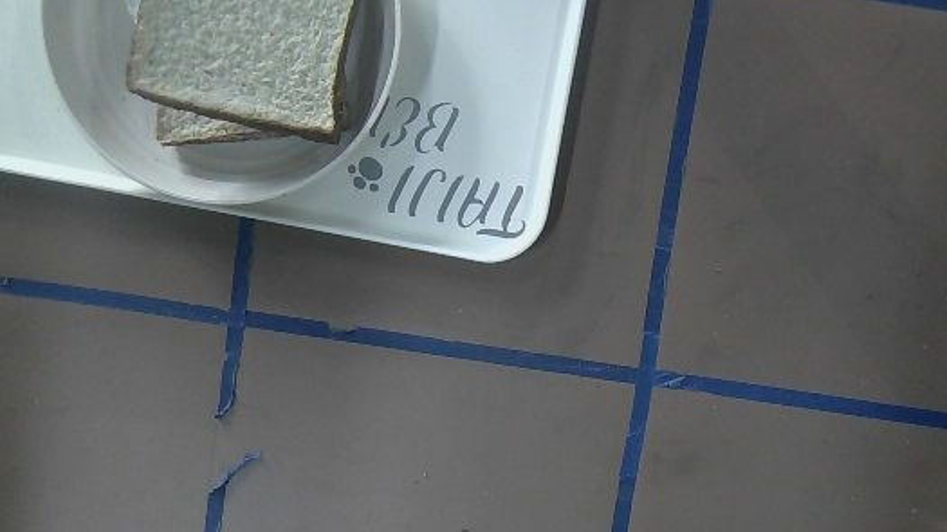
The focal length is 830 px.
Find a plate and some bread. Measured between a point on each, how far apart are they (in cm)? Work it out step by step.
Plate: at (85, 22), depth ≈ 48.0 cm
Bread: at (246, 8), depth ≈ 43.5 cm
Difference across the image ≈ 11.3 cm
Depth difference = 48.0 − 43.5 = 4.5 cm
Total distance = √(difference across the image² + depth difference²) = √(11.3² + 4.5²) = 12.2 cm
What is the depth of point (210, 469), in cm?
50.1
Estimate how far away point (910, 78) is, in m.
0.48
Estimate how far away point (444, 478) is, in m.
0.50
